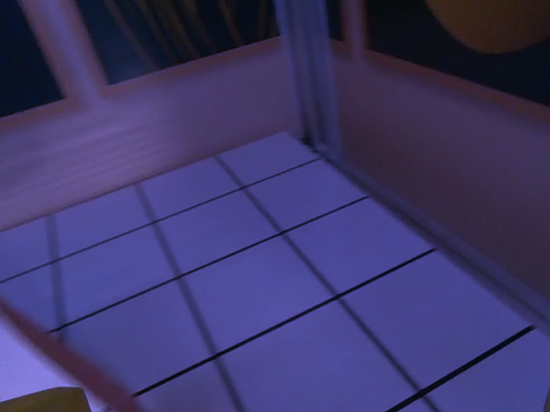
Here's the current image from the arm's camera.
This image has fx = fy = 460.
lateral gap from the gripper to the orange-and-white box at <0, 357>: Left by 0.144 metres.
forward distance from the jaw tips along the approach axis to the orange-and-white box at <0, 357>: 0.098 metres.
